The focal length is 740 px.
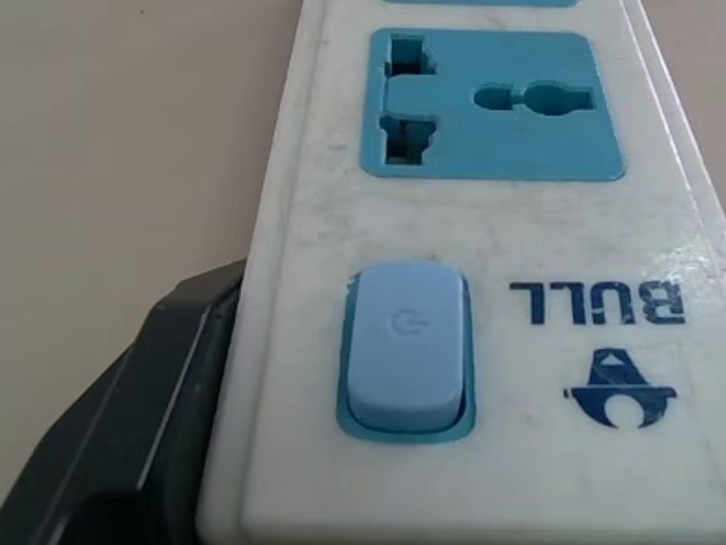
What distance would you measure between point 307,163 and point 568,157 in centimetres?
3.3

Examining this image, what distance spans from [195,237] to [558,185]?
7.1cm

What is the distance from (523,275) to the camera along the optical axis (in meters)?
0.078

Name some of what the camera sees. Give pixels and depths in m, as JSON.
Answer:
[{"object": "blue switch", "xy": [407, 346], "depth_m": 0.070}]

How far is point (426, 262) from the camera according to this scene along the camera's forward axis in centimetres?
7.9

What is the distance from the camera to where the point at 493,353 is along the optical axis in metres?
0.072

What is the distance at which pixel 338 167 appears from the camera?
0.091m

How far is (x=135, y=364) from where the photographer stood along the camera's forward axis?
73mm

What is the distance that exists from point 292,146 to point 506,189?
0.029 metres

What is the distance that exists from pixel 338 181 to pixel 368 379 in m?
0.030

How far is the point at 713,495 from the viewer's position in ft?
0.205

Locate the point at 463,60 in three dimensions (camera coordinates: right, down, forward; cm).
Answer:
(1.4, -3.1, 10.4)

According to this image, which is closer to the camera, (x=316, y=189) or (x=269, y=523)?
(x=269, y=523)

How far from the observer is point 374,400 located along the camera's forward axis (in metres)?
0.067

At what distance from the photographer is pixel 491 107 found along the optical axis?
4.04 inches

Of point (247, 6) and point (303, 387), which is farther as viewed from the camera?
point (247, 6)

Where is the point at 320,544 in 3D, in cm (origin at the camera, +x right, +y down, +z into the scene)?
(-0.4, 2.3, 6.4)
